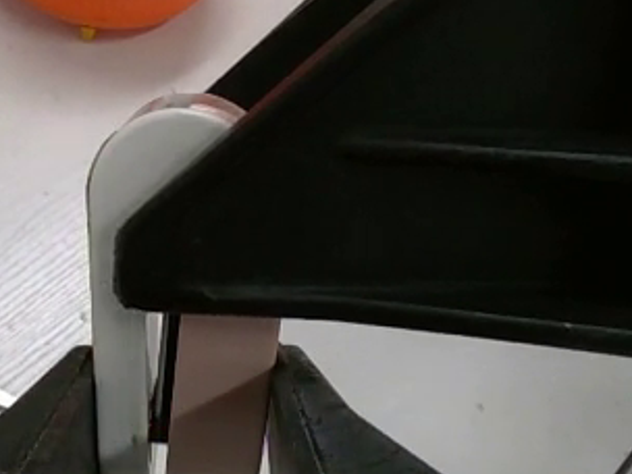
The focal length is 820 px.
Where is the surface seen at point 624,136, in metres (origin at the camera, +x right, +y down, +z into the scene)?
(0.040, -0.013, 0.111)

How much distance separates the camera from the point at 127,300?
0.366 feet

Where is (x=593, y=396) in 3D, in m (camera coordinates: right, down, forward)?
(0.150, 0.087, 0.460)

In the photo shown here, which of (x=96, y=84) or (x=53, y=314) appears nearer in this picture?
(x=53, y=314)

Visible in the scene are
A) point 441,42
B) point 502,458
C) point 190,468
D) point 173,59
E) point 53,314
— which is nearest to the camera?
point 441,42

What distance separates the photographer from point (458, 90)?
108mm

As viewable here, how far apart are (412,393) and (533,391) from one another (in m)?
0.071

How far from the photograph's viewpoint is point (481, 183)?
110mm

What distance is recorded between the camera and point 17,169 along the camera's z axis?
41.1 cm

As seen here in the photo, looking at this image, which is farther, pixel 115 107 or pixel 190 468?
pixel 115 107

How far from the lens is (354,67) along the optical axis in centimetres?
10.5

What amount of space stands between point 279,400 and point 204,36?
0.409 m

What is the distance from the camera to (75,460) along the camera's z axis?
10.9 cm

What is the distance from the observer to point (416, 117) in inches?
4.25

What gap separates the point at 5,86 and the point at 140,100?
75 millimetres

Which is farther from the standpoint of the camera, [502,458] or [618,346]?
[502,458]

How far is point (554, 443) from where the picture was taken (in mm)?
436

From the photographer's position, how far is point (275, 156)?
0.107 m

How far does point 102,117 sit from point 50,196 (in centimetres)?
5.9

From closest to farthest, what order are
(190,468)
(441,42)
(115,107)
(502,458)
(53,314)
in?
(441,42) < (190,468) < (53,314) < (502,458) < (115,107)

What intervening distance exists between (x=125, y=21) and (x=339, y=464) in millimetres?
407

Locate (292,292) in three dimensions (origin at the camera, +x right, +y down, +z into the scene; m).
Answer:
(-0.003, 0.008, 0.112)

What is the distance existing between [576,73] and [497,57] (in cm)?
1.0
